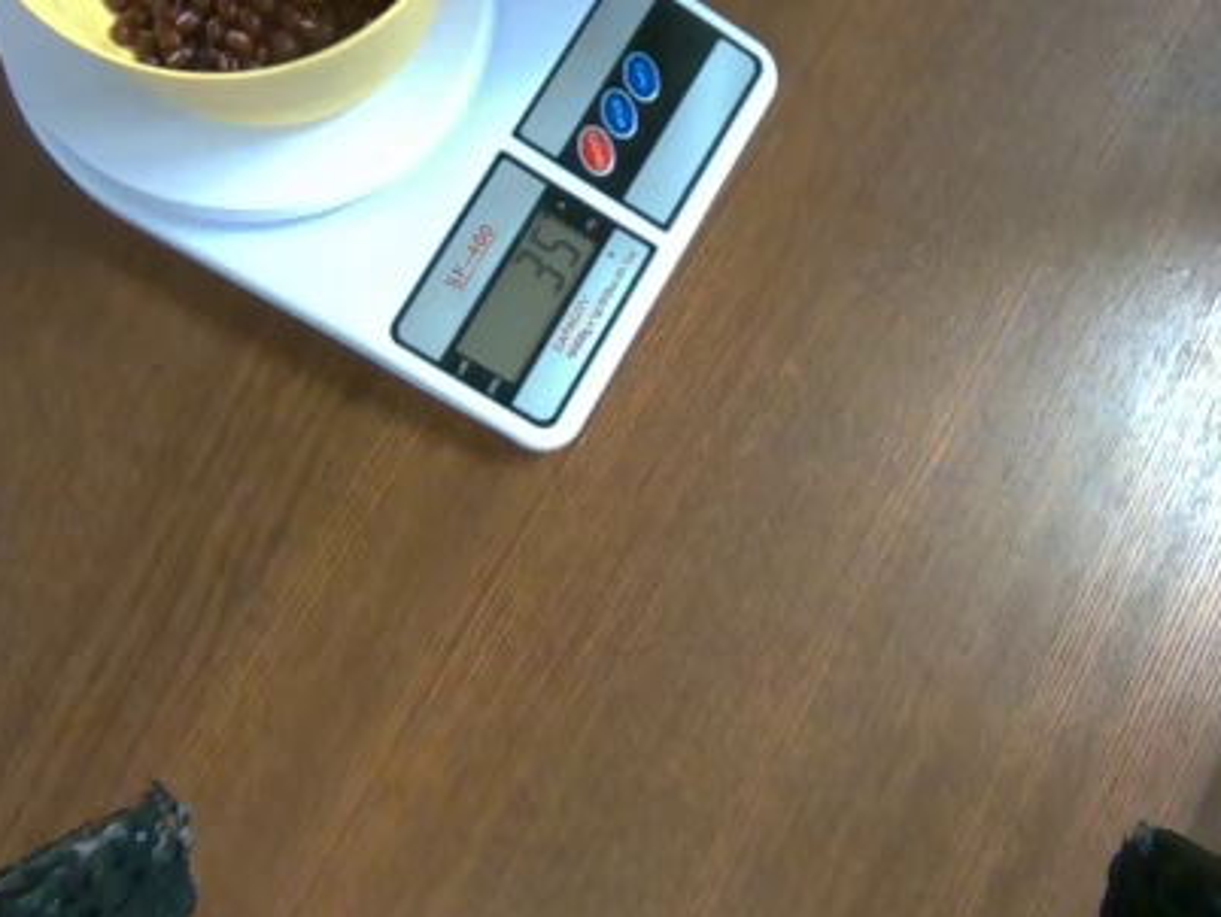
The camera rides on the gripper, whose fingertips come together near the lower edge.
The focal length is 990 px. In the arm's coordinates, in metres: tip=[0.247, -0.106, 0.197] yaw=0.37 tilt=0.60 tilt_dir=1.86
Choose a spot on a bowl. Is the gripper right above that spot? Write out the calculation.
Bowl: pixel (302, 92)
Spot straight below the gripper: (617, 731)
Gap right in the picture ≈ -0.085 m
Gap up in the picture ≈ 0.164 m
Picture right, in the arm's axes = (cos(yaw), sin(yaw)) = (cos(0.37), sin(0.37)) = (0.932, 0.362)
Picture up, in the arm's axes = (-sin(yaw), cos(yaw)) = (-0.362, 0.932)
Move = gap right × picture right + gap up × picture up = -0.085 × (0.932, 0.362) + 0.164 × (-0.362, 0.932) = (-0.139, 0.122) m
Goal = tip + move = (0.247, -0.106) + (-0.139, 0.122) = (0.108, 0.016) m
Distance to move = √((-0.139)² + 0.122²) = 0.185 m
Lined up (within 0.02 m)? 0.185 ≥ 0.02, so no
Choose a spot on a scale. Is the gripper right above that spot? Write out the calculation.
Scale: pixel (463, 223)
Spot straight below the gripper: (617, 731)
Gap right in the picture ≈ -0.050 m
Gap up in the picture ≈ 0.150 m
Picture right, in the arm's axes = (cos(yaw), sin(yaw)) = (cos(0.37), sin(0.37)) = (0.932, 0.362)
Picture up, in the arm's axes = (-sin(yaw), cos(yaw)) = (-0.362, 0.932)
Move = gap right × picture right + gap up × picture up = -0.050 × (0.932, 0.362) + 0.150 × (-0.362, 0.932) = (-0.101, 0.122) m
Goal = tip + move = (0.247, -0.106) + (-0.101, 0.122) = (0.146, 0.016) m
Distance to move = √((-0.101)² + 0.122²) = 0.158 m
Lined up (within 0.02 m)? 0.158 ≥ 0.02, so no
